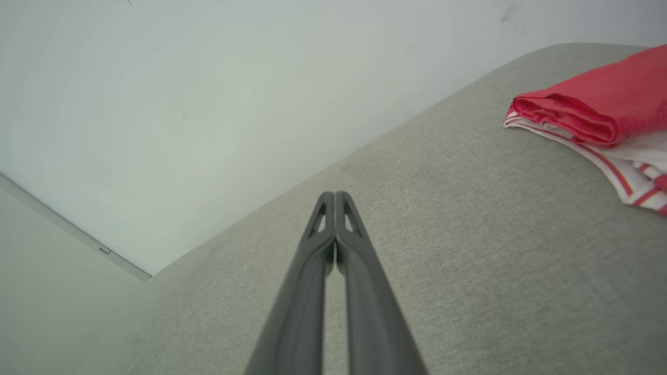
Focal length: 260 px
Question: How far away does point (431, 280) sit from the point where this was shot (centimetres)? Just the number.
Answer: 19.9

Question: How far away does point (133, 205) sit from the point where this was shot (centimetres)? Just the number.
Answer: 82.6

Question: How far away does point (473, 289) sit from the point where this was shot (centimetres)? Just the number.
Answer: 17.8

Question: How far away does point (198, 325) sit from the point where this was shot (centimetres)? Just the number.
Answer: 33.2

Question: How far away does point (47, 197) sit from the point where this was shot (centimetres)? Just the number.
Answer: 82.3

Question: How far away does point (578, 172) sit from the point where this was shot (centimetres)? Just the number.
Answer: 19.3

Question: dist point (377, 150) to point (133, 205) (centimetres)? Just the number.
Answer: 84.1

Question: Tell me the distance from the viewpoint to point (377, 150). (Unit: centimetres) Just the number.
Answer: 42.7

